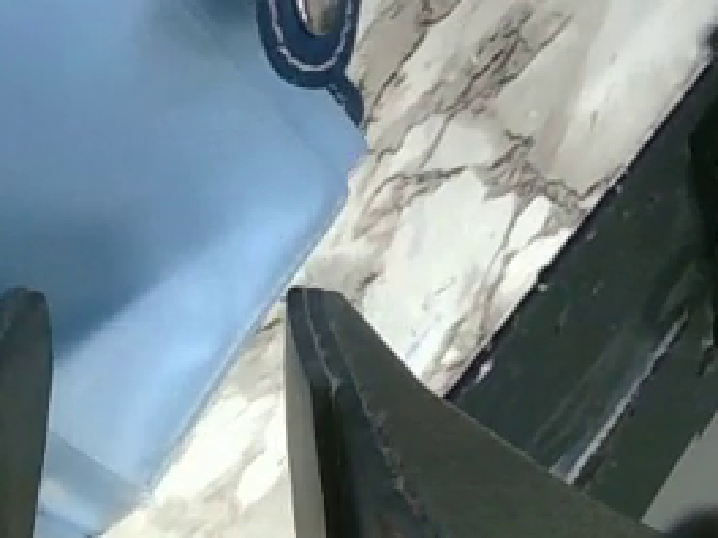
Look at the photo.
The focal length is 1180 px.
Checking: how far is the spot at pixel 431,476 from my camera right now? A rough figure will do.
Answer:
9 centimetres
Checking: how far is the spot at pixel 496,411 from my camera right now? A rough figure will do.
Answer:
28 centimetres
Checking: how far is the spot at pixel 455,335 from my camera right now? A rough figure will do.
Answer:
26 centimetres
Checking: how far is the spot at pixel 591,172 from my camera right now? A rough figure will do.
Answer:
28 centimetres
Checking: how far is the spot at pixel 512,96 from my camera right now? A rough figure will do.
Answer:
24 centimetres
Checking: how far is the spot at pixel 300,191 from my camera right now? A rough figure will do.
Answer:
17 centimetres
